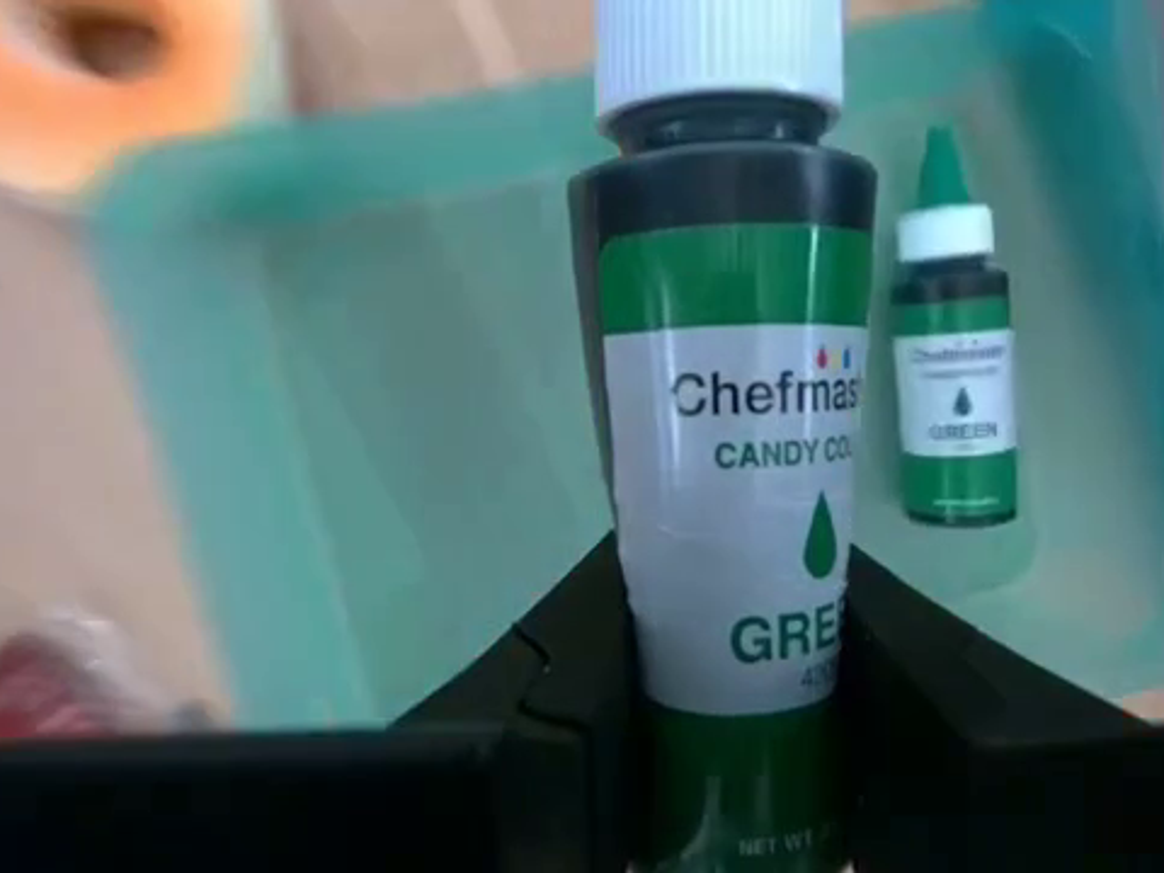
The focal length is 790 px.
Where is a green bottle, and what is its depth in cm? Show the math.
Location: (951, 287)
Endpoints: (943, 129), (962, 526)
Size in the image = √((962 - 943)² + (526 - 129)²) = 397 px
Physical size ≈ 12.0 cm
Depth = focal length × physical size / size in the image = 790 × 12.0 / 397 = 23.9 cm
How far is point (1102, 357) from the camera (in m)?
0.245
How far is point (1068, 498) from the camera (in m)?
0.259
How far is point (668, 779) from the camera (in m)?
0.079
